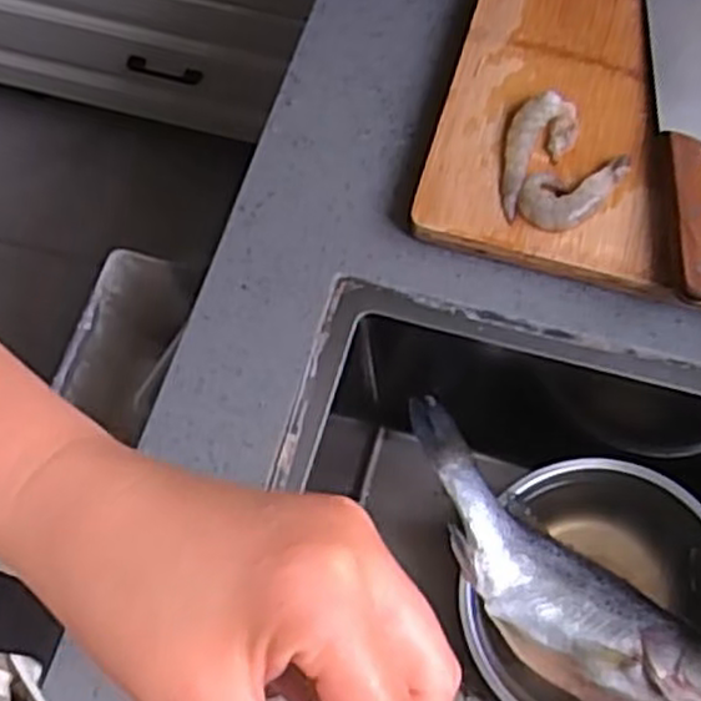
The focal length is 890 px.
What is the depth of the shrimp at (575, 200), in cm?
56.8
